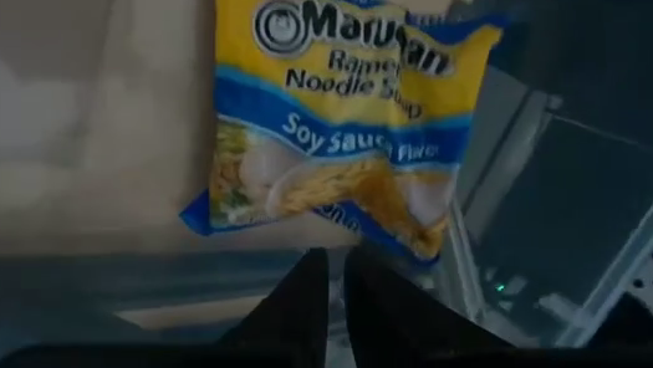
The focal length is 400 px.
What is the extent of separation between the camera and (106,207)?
7.11 inches

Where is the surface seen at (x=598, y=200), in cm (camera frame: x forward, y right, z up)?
(19.2, 12.6, -0.8)

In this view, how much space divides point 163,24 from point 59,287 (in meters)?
0.13

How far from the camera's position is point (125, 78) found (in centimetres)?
16.1

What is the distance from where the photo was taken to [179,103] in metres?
0.18

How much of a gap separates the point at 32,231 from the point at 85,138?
4.8 centimetres

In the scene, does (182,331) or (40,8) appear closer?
(40,8)

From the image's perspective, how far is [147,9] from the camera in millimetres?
155

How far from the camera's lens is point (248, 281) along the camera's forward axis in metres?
0.26

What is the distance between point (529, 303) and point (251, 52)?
0.18 m

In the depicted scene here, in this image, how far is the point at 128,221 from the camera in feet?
0.63

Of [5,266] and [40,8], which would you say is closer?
[40,8]

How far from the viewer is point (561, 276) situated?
0.658ft

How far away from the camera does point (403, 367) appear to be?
0.06 meters

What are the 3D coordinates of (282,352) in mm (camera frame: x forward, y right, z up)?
(35, -4, -15)

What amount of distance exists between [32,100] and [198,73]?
0.07 meters

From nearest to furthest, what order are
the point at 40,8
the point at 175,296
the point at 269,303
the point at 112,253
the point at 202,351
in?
the point at 202,351, the point at 269,303, the point at 40,8, the point at 112,253, the point at 175,296
